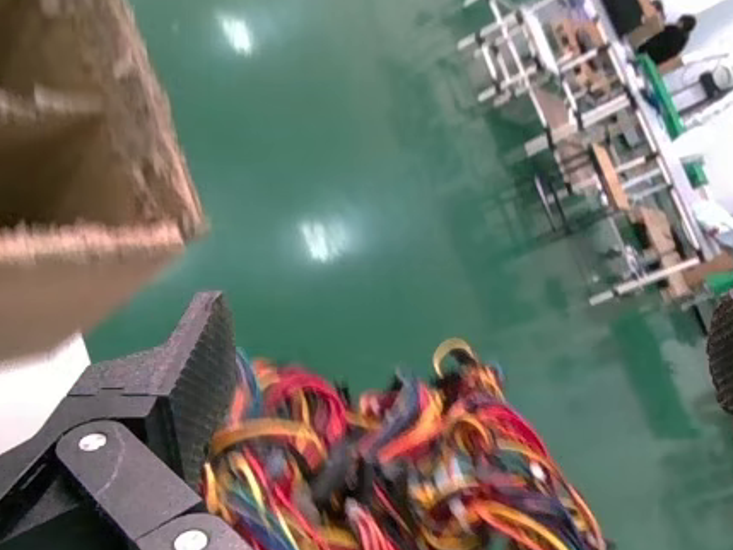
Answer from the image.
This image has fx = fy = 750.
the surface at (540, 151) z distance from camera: 4484 millimetres
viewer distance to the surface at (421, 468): 347 millimetres
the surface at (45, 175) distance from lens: 425 millimetres
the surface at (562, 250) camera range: 4361 millimetres
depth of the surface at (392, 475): 326 millimetres
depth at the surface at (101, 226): 407 millimetres
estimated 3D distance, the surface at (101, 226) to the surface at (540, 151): 4314 millimetres
